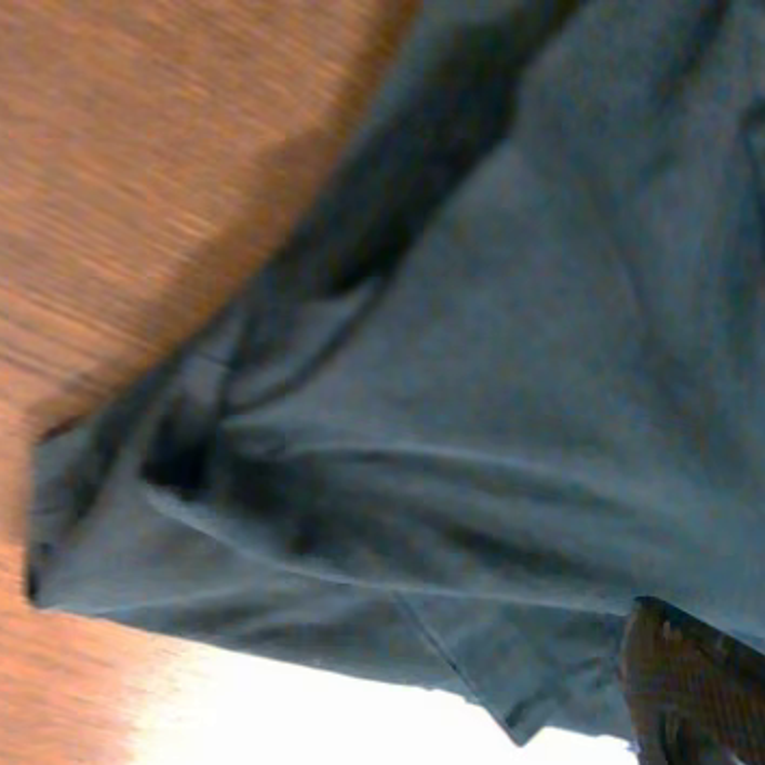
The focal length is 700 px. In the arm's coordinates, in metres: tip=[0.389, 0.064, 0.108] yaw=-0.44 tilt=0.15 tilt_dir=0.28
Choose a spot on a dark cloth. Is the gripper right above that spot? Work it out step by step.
Dark cloth: pixel (575, 387)
Where the gripper would land: (242, 377)
Gap right in the picture: about 0.096 m
Gap up in the picture: about -0.005 m
Picture right, in the arm's axes = (cos(yaw), sin(yaw)) = (cos(-0.44), sin(-0.44)) = (0.905, -0.426)
Picture up, in the arm's axes = (-sin(yaw), cos(yaw)) = (0.426, 0.905)
Move = gap right * picture right + gap up * picture up = 0.096 * (0.905, -0.426) + (-0.005) * (0.426, 0.905) = (0.085, -0.045) m
Goal = tip + move = (0.389, 0.064) + (0.085, -0.045) = (0.474, 0.019) m
Distance to move = sqrt(0.085^2 + (-0.045)^2) = 0.096 m
Lined up (within 0.02 m)? 0.096 >= 0.02, so no
